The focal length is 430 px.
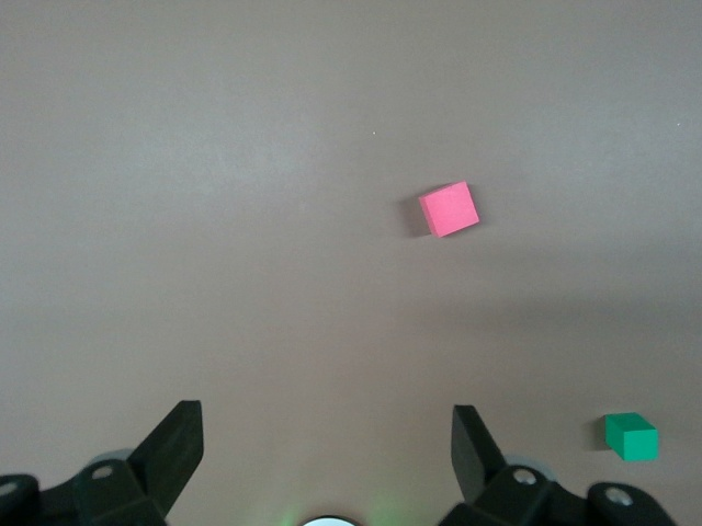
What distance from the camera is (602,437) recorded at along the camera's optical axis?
0.681m

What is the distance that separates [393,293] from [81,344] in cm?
50.8

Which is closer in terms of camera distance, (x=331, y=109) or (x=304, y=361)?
(x=331, y=109)

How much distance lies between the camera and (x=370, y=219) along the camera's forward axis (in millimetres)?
636

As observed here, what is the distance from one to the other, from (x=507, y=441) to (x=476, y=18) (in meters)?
0.643

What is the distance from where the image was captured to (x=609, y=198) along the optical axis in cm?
62.1

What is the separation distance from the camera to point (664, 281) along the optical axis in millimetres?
638

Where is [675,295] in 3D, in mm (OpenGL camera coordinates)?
(488, -42, -641)

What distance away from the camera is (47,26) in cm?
60.4

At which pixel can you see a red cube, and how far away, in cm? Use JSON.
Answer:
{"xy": [450, 209], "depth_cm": 57.1}

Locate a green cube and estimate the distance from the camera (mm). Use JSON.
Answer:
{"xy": [631, 435], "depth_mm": 629}

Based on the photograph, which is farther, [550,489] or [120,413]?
[120,413]

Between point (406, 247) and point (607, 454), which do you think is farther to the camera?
point (607, 454)

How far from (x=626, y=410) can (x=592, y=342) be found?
0.130 m

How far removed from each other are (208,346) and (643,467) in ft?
2.399

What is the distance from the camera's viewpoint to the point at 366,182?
0.628 m

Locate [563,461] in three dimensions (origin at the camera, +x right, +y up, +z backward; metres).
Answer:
(0.342, -0.318, -0.690)

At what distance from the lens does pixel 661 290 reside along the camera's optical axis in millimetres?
640

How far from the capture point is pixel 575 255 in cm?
63.6
